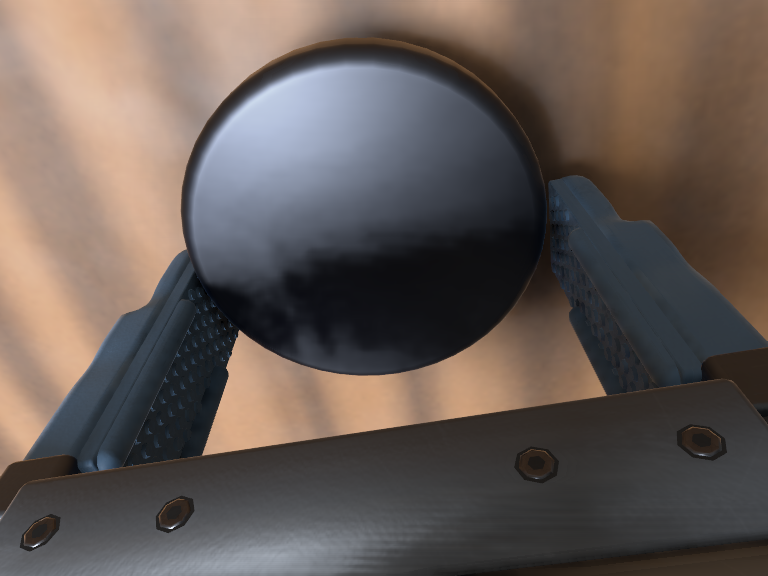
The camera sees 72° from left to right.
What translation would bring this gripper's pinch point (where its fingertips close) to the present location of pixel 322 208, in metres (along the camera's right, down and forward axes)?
(-0.014, -0.009, -0.030)

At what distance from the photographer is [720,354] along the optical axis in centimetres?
7.8

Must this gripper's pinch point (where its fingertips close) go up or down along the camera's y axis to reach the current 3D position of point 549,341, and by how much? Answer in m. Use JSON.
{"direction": "down", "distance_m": 0.029}

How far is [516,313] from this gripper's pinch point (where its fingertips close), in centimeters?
5.9

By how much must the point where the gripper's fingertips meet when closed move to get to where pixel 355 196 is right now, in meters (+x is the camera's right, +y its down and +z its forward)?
(-0.006, -0.012, -0.031)

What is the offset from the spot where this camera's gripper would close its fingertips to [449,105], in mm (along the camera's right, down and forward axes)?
(14, -29, -42)

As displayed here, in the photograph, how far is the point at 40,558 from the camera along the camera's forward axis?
0.062 meters

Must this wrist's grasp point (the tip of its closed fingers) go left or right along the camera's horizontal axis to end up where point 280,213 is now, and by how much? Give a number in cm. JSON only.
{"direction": "left", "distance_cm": 2.4}

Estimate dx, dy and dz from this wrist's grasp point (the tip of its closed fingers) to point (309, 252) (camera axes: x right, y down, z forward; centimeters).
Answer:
(-1.8, 0.1, -2.3)

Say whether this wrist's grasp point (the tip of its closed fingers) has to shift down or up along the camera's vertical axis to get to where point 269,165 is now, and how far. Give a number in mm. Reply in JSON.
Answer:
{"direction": "up", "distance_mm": 18}

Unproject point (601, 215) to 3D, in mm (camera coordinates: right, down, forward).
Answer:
(49, -16, 120)

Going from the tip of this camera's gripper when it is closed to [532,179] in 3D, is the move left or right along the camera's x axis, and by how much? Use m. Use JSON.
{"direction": "right", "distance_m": 0.034}

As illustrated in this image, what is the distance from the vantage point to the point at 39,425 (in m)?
0.213

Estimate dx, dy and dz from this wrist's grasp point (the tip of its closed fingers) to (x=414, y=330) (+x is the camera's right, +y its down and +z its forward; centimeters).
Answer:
(0.9, 2.1, -1.0)

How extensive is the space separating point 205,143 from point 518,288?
0.083 m

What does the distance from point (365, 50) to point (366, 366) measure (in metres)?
0.083

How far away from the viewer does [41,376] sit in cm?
19.8

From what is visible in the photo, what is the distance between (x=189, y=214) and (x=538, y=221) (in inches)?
3.26

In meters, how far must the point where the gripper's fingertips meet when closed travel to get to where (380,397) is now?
0.074

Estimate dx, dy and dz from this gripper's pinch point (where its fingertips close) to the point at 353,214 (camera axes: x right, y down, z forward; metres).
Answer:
(-0.007, -0.008, -0.029)
